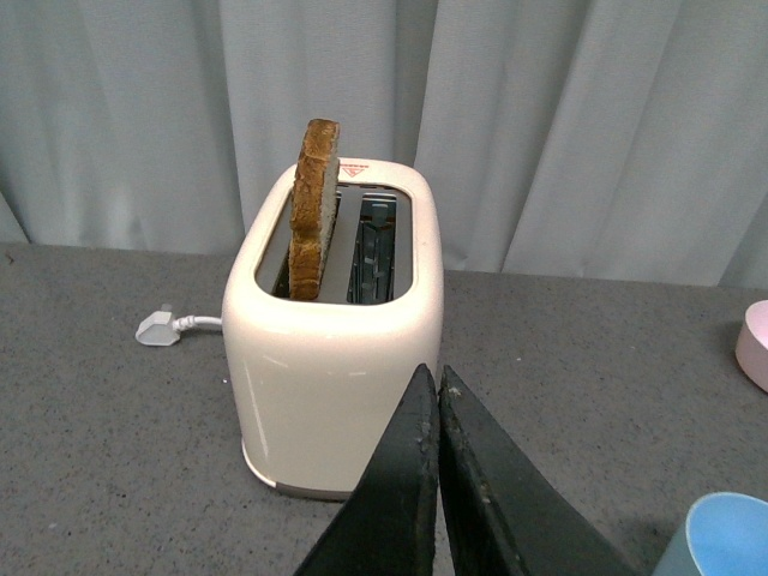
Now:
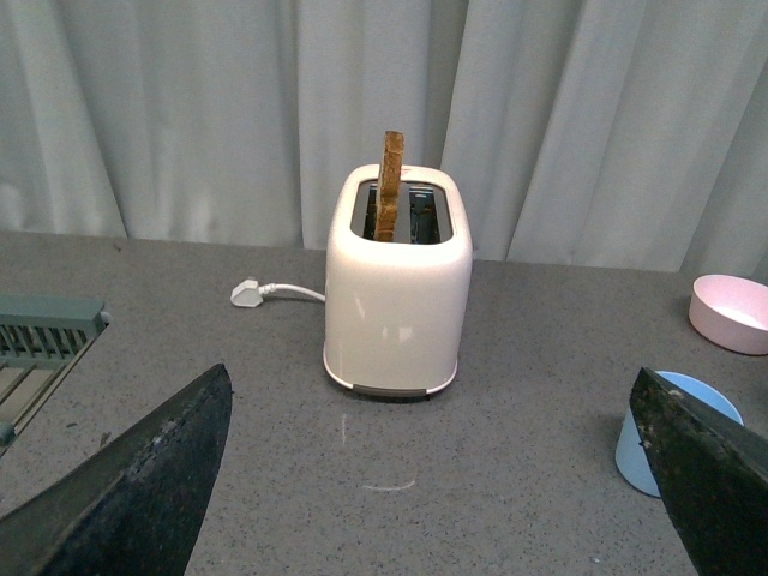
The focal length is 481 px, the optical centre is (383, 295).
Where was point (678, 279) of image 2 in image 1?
[718, 296]
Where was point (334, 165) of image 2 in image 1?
[278, 153]
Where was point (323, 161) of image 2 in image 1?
[263, 148]
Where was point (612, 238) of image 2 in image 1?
[636, 246]
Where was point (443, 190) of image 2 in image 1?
[410, 198]
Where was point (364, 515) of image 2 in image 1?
out of view
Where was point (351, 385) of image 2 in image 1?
[273, 483]
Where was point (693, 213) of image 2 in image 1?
[742, 216]
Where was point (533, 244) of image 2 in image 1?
[536, 253]
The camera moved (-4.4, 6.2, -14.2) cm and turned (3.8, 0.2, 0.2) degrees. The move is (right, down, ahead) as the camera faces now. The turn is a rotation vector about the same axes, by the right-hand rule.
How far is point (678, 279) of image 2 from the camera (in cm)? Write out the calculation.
Same point in image 1: (718, 296)
Lens distortion: small
Corrected for the turn = (718, 296) rotated by (-3.8, -0.2, -0.2) degrees = (716, 327)
Parallax in y = 327 - 279 = 48 px
Pixels from centre = 327 - 295 = 32 px
Depth = (focal length · move down - pixels from centre · move ahead) / parallax = (481 · 6.2 - 32 · (-14.2)) / 48 = (2982.2 - (-454.4)) / 48 = 3436.6 / 48 = 71.6 cm
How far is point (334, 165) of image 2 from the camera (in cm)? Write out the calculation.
Same point in image 1: (278, 153)
Lens distortion: small
Corrected for the turn = (278, 153) rotated by (-3.8, -0.2, -0.2) degrees = (278, 187)
Parallax in x = 278 - 334 = -56 px
Pixels from centre = 278 - 383 = -105 px
Depth = (focal length · move right - pixels from centre · move ahead) / parallax = (481 · (-4.4) - (-105) · (-14.2)) / (-56) = (-2116.4 - 1491) / (-56) = -3607.4 / (-56) = 64.4 cm
